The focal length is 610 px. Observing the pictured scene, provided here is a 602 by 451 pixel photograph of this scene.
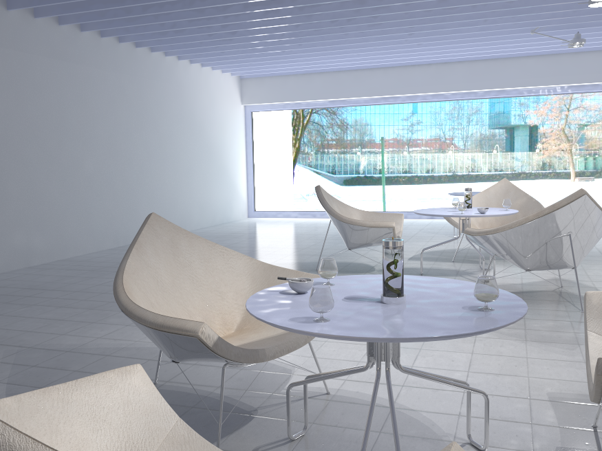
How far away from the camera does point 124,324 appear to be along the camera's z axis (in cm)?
368

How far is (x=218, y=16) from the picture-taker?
651 cm

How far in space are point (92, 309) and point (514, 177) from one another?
28.9 feet

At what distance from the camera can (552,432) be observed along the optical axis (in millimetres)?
2136

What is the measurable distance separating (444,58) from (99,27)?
5.06 metres

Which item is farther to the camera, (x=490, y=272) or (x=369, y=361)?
(x=490, y=272)

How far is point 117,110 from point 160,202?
1459 mm

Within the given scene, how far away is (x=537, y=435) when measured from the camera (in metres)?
2.11

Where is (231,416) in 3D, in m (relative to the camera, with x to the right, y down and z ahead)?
(-0.26, 0.73, 2.30)

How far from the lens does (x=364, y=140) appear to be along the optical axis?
11.9m

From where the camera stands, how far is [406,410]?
2.34 m

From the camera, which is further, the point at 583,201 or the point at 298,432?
the point at 583,201

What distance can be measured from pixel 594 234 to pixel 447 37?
14.9 feet

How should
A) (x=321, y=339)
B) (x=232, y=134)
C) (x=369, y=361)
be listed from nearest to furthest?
1. (x=369, y=361)
2. (x=321, y=339)
3. (x=232, y=134)

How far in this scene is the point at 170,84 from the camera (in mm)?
8473

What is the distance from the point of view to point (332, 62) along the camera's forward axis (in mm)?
9358

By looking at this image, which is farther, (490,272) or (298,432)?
(490,272)

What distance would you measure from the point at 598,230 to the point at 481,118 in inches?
297

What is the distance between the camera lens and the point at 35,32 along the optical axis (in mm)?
6037

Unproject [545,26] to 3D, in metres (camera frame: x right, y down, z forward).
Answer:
(2.93, -2.39, 7.41)

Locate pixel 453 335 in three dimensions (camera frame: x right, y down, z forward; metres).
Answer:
(0.36, 0.26, 1.46)

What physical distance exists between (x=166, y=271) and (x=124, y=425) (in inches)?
46.1

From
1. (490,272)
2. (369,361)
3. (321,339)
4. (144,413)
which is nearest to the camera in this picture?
(144,413)
